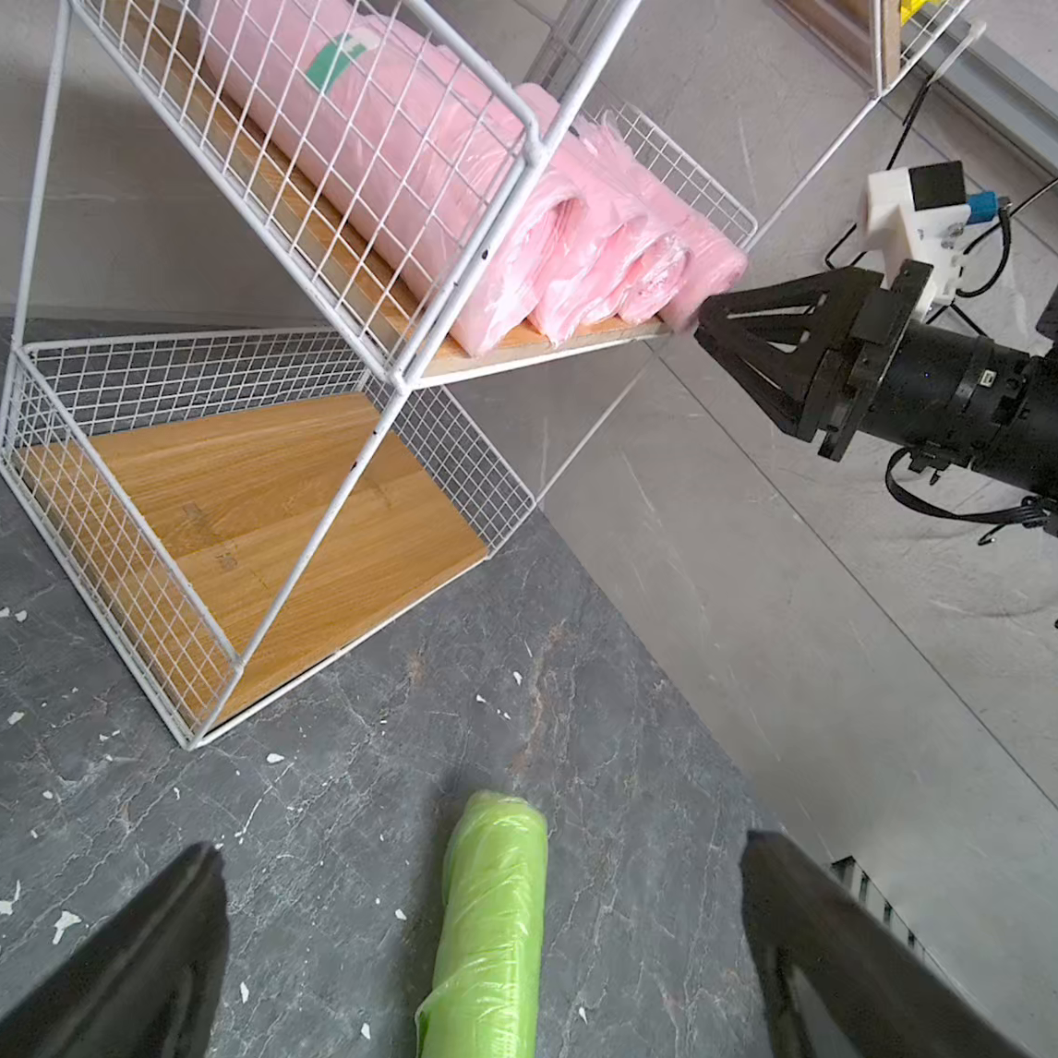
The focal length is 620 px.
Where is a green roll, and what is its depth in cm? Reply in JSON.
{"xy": [481, 1009], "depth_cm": 28.6}
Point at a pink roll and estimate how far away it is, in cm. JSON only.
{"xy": [370, 105], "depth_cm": 18.8}
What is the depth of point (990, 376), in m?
0.276
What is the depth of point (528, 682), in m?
0.505
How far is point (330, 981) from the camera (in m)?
0.298
